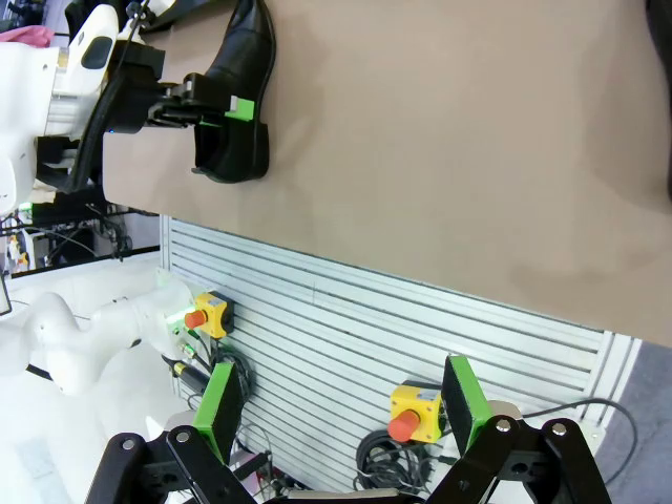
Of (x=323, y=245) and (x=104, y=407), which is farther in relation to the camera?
(x=104, y=407)

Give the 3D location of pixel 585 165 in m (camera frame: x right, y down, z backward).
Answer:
(0.229, -0.086, -0.291)

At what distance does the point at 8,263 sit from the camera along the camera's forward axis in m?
2.56

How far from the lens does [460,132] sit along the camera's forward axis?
1.160 feet

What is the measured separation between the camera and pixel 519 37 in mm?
296

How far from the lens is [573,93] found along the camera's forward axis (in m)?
0.28

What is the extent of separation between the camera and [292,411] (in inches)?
30.67

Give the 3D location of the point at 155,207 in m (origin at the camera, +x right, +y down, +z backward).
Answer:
(-0.355, -0.103, -0.689)

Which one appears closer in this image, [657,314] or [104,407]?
[657,314]

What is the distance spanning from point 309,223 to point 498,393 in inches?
14.63

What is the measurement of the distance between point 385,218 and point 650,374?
1238mm

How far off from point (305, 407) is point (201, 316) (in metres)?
0.29

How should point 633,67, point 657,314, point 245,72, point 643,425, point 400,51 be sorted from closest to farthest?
point 633,67, point 657,314, point 400,51, point 245,72, point 643,425

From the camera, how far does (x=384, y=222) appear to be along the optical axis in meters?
0.42

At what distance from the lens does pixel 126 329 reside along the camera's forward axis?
0.74 metres

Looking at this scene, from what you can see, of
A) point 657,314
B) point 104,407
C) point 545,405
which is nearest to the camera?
point 657,314

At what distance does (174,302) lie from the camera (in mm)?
848

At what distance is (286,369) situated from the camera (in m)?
0.76

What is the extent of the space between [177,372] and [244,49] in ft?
2.83

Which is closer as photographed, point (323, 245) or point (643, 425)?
point (323, 245)

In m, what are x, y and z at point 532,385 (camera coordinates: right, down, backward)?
(0.284, 0.182, -0.479)

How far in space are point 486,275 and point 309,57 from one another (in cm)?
33.6

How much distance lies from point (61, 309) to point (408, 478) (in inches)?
29.48
